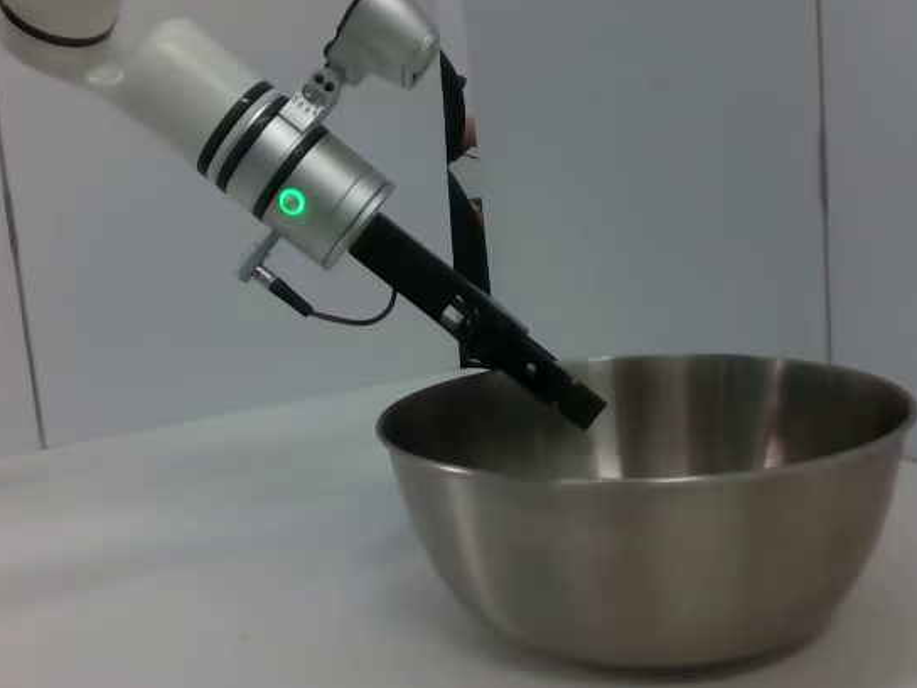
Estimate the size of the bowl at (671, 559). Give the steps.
Real span ≈ 17.9 cm
Edges: (408, 511), (887, 511)
Apparent span = 887 - 408 = 479 px
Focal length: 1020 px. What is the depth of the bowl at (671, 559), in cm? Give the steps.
Depth = focal length · real span / apparent span = 1020 · 17.9 / 479 = 38.1 cm
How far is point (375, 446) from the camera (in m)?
0.760
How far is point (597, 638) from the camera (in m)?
0.373
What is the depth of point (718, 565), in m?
0.351
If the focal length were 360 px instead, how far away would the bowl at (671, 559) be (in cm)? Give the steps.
Depth = focal length · real span / apparent span = 360 · 17.9 / 479 = 13.5 cm
